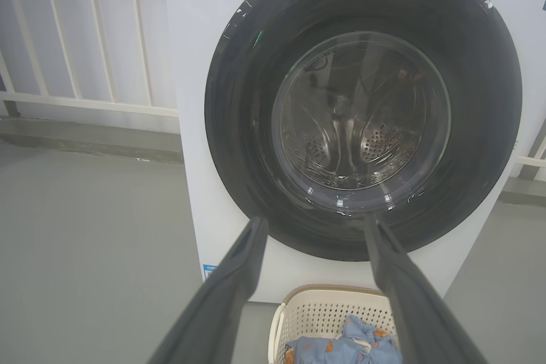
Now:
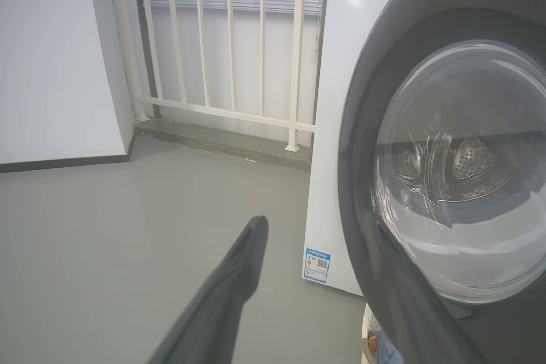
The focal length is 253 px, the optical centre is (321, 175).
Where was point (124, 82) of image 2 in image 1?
out of view
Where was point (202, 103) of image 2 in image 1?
[70, 94]
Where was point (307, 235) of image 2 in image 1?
[199, 249]
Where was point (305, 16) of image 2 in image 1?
out of view
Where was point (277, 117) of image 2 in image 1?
[171, 107]
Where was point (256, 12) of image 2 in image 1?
out of view
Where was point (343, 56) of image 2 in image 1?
[198, 26]
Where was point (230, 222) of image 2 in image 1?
[113, 241]
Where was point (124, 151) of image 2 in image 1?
out of view
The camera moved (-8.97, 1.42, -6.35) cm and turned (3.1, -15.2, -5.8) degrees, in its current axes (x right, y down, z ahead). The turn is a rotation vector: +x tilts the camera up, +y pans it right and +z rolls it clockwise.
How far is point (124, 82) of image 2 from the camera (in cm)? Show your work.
Same point in image 1: out of view, so can't triangulate
Estimated depth ≈ 126.7 cm
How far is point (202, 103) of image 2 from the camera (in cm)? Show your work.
Same point in image 1: (70, 94)
Lens distortion: too large to triangulate
Estimated depth ≈ 140.3 cm
